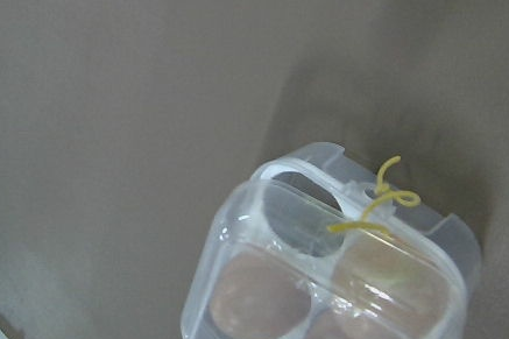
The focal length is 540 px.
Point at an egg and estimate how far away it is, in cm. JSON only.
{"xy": [259, 301], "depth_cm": 24.5}
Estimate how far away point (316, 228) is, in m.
0.27
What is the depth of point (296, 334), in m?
0.26
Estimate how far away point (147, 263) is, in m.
0.38
